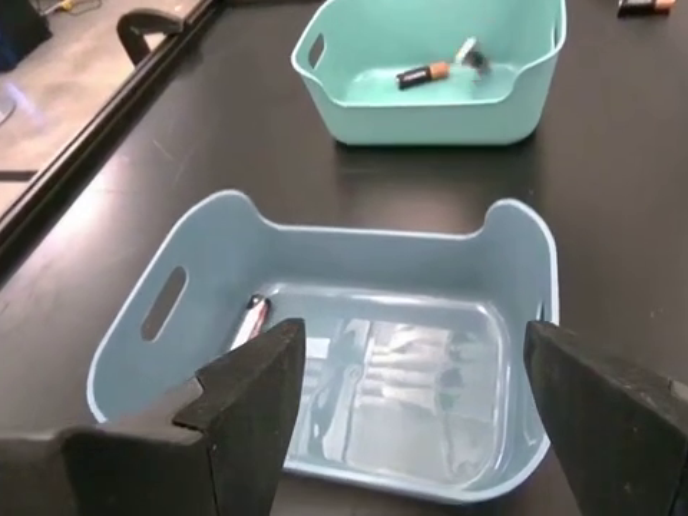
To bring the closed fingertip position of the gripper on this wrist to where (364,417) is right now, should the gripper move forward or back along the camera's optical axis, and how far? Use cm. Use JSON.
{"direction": "forward", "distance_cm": 15.0}

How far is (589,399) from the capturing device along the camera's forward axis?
0.077 m

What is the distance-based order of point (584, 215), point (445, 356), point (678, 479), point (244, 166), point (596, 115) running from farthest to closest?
point (244, 166) → point (596, 115) → point (584, 215) → point (445, 356) → point (678, 479)

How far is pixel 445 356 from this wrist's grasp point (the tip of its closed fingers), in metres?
0.173

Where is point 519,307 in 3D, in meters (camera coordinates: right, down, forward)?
(0.099, 0.028, 0.255)

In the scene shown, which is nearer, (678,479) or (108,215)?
(678,479)

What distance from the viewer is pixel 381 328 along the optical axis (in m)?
0.293

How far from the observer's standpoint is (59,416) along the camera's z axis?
1.021 ft

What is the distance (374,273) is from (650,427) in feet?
0.782

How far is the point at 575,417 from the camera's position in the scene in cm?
8.2

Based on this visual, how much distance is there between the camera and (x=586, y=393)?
78mm

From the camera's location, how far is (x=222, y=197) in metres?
0.285

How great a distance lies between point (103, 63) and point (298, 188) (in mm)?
3428

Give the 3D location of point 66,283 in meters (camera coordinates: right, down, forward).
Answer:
(-0.227, 0.021, 0.394)

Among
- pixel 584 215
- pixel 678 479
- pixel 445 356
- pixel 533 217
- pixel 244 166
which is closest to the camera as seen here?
pixel 678 479

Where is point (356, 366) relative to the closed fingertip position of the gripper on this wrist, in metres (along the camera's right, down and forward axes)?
(-0.010, 0.045, 0.172)

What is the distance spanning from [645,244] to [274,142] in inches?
13.12

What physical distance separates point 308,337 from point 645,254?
226 mm

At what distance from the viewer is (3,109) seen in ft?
10.039

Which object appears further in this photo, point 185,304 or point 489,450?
point 185,304

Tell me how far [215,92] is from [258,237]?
32.4 cm

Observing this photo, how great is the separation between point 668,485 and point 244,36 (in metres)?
0.696

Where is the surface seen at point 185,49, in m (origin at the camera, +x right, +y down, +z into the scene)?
(-0.217, -0.287, 0.654)

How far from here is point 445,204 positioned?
35.8 centimetres

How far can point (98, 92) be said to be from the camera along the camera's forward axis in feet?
9.616

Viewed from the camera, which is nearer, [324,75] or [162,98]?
[324,75]

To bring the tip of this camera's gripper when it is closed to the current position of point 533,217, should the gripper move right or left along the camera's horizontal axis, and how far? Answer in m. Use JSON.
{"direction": "right", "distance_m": 0.075}
